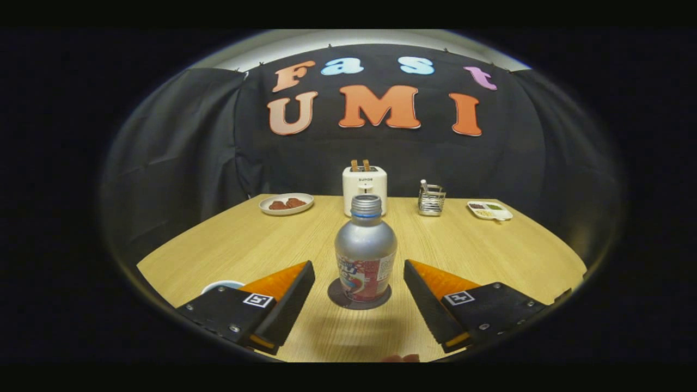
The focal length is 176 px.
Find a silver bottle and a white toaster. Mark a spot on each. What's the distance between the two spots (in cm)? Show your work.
Silver bottle: at (366, 251), depth ≈ 17.2 cm
White toaster: at (364, 187), depth ≈ 54.7 cm
Difference in the image plane ≈ 10.2 cm
Depth difference = 54.7 − 17.2 = 37.5 cm
Distance = √(difference in the image plane² + depth difference²) = √(10.2² + 37.5²) = 38.9 cm
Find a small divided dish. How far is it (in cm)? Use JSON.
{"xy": [490, 209], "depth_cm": 50.7}
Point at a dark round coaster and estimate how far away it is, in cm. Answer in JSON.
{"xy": [354, 305], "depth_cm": 22.8}
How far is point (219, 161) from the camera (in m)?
0.762
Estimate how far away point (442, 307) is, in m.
0.068
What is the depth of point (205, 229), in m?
0.409
